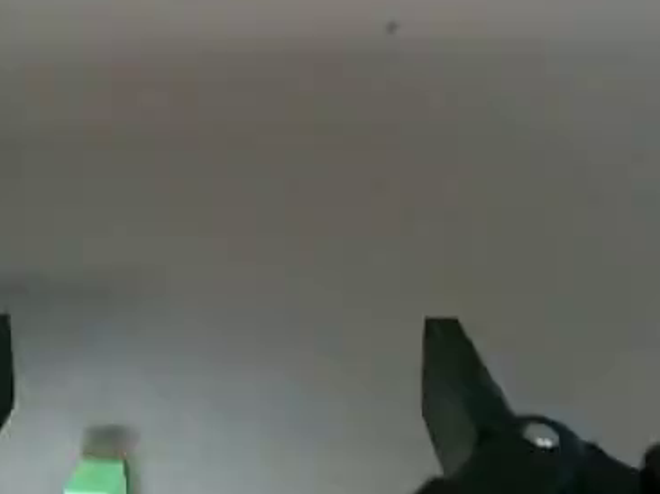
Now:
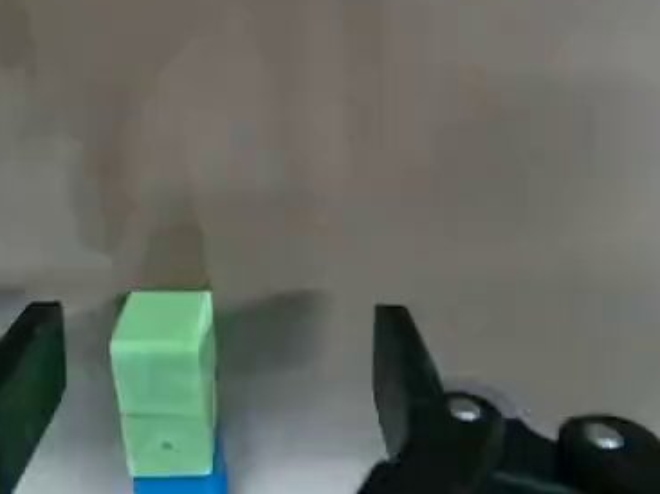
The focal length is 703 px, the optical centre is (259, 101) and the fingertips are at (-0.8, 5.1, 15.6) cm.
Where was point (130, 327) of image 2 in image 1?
[76, 482]
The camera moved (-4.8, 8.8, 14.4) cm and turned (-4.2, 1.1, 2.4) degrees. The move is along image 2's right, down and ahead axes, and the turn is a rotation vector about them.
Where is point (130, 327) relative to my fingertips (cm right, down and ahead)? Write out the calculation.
Same point in image 1: (76, 482)
Lens distortion: too large to triangulate
Estimated depth ~ 14.8 cm
Right of the camera = (x - centre x) * depth / focal length = (130 - 259) * 14.8 / 703 = -2.7 cm
Down from the camera = (y - centre y) * depth / focal length = (327 - 101) * 14.8 / 703 = 4.8 cm
From the fingertips = (right, down, depth) - fingertips = (-2.7, 4.8, 14.8) - (-0.8, 5.1, 15.6) = (-1.9, -0.3, -0.8) cm
Between the fingers? yes
